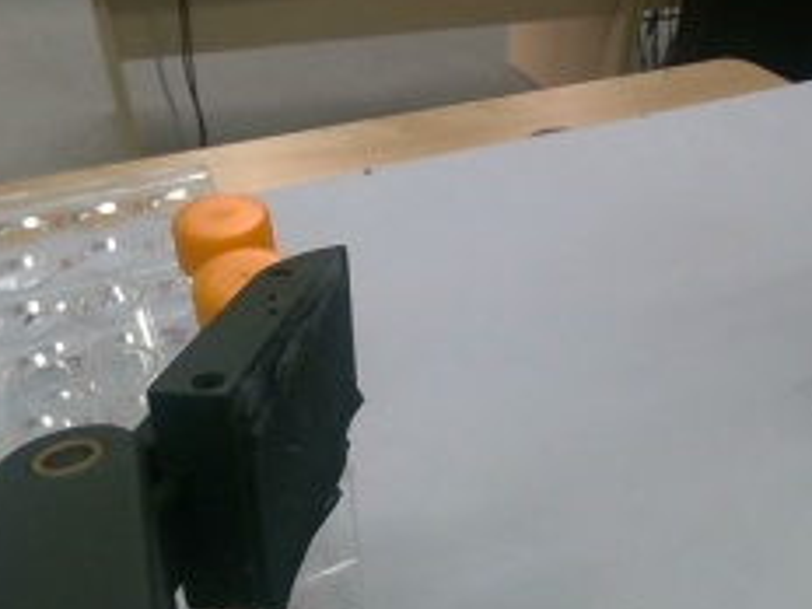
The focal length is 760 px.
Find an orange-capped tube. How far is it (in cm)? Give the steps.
Location: (222, 225)
Opposite edges: (175, 243), (268, 212)
Span in the image = sqrt((268 - 175)^2 + (243 - 212)^2) = 98 px
Physical span: about 2.0 cm
Distance = focal length * physical span / span in the image = 760 * 2.0 / 98 = 15.5 cm
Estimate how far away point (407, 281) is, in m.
0.35
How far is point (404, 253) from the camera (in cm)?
37.0
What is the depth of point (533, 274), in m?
0.36
